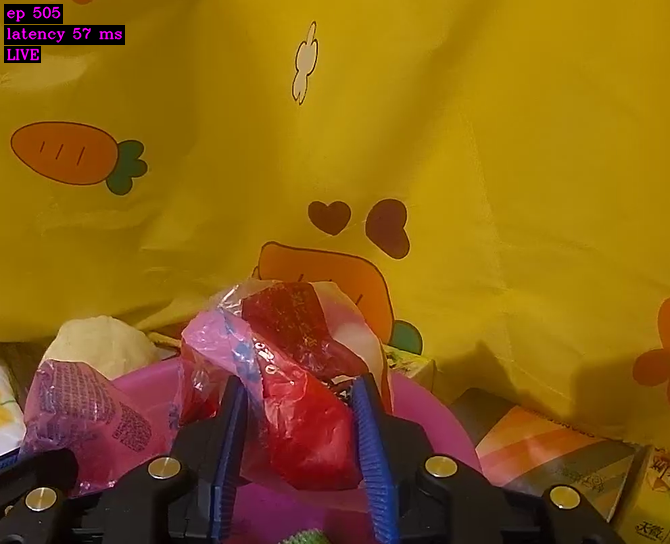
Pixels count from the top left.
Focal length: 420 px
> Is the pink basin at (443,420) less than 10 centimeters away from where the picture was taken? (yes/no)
No
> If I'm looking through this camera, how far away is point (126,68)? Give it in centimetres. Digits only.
39.5
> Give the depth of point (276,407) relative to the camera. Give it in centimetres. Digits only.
10.6
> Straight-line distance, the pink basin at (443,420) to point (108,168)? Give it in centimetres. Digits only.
44.9
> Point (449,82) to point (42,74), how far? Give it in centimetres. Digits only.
42.8
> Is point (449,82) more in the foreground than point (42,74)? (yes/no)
Yes
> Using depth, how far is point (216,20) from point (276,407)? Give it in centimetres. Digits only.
44.9
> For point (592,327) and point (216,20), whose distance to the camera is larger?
point (216,20)
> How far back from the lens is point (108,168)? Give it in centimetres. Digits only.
43.4
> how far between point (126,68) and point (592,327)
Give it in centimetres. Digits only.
51.1
